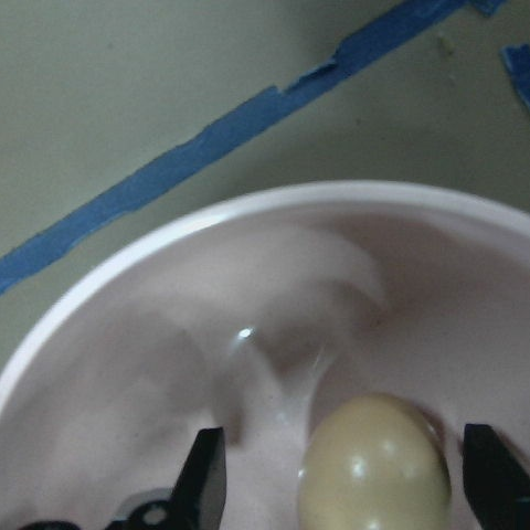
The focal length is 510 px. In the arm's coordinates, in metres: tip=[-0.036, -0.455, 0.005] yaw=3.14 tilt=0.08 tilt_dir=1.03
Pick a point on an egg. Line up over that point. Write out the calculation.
Egg: pixel (373, 474)
Going straight down, the gripper lands at: (341, 450)
Error right in the picture ≈ 0.008 m
Error up in the picture ≈ 0.007 m (measured parallel to the ground, though from here the point appears below the landing spot)
Picture right, in the arm's axes = (cos(yaw), sin(yaw)) = (cos(3.14), sin(3.14)) = (-1.000, 0.002)
Picture up, in the arm's axes = (-sin(yaw), cos(yaw)) = (-0.002, -1.000)
Move = error right × picture right + error up × picture up = 0.008 × (-1.000, 0.002) + 0.007 × (-0.002, -1.000) = (-0.008, -0.007) m
New position = tip + move = (-0.036, -0.455) + (-0.008, -0.007) = (-0.044, -0.462) m
Length of the move = √((-0.008)² + (-0.007)²) = 0.011 m
Lined up before moving (within 0.02 m)? 0.011 < 0.02, so yes
